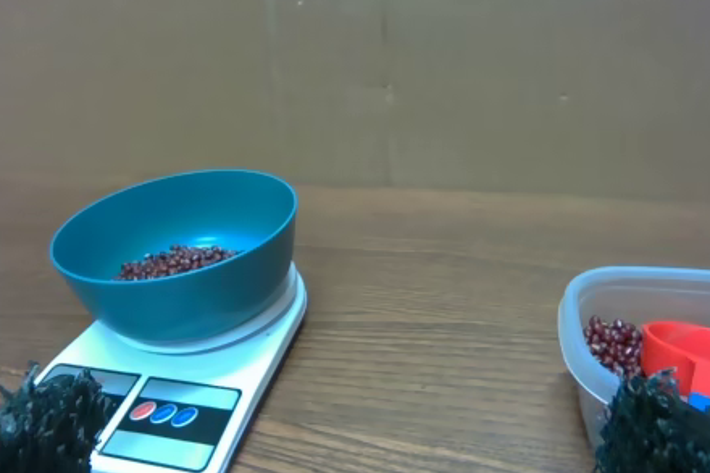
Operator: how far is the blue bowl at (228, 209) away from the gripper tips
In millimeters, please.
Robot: 370 mm
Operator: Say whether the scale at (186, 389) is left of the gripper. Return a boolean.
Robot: true
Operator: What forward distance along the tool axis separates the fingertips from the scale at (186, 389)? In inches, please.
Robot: 7.0 in
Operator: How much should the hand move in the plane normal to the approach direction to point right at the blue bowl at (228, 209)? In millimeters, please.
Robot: 113 mm to the left and 111 mm down
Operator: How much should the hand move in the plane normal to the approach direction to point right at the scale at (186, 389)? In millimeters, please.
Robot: 109 mm to the left and 166 mm down
